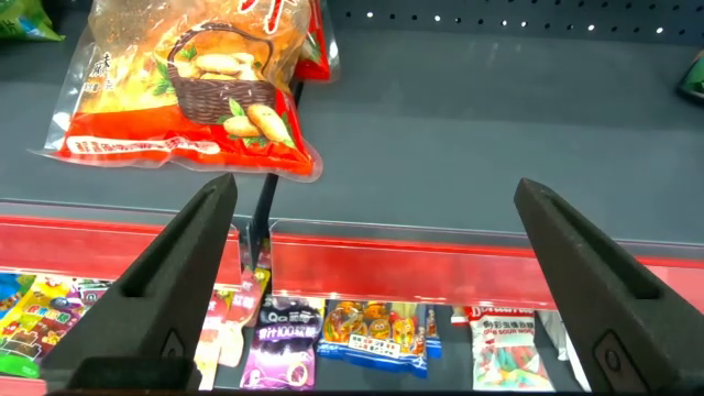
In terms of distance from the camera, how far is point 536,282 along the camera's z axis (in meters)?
0.208

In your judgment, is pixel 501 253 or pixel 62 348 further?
pixel 501 253

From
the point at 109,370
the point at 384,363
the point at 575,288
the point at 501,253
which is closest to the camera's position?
the point at 109,370

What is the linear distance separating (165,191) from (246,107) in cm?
7.0

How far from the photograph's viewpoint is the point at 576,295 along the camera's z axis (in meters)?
0.093

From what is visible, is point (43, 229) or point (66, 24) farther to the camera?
point (66, 24)

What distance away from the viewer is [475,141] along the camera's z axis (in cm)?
25.2

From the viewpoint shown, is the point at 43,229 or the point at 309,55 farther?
the point at 309,55

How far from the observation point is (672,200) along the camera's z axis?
21.7cm

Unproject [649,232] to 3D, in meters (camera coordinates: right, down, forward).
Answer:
(0.167, 0.017, 0.199)

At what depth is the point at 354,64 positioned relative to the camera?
1.075ft

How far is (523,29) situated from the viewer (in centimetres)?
39.8

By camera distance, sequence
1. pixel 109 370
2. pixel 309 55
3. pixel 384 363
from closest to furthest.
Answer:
pixel 109 370, pixel 309 55, pixel 384 363

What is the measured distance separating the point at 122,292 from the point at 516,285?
20.0cm

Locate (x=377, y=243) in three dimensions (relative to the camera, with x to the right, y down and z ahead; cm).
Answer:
(1.5, 2.3, 20.3)

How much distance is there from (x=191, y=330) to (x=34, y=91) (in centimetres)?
29.8

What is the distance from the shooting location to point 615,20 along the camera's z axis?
38.9 cm

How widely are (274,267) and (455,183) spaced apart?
121 mm

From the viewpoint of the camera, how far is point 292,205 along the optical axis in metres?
0.208

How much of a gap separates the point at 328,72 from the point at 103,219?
19.6cm

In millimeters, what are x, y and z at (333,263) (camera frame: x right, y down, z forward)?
(-10, 35, 208)

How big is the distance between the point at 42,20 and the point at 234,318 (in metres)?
0.430

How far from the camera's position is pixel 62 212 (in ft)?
0.675
